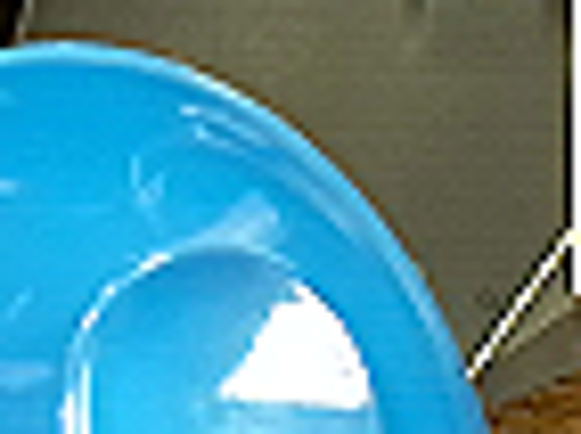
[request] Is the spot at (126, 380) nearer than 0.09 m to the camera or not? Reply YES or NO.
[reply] NO
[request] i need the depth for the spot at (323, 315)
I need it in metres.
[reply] 0.170 m
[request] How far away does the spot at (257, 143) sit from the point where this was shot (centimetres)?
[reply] 14.9 cm
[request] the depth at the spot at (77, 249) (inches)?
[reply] 7.7 in
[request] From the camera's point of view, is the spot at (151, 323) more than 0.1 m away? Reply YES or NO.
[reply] YES
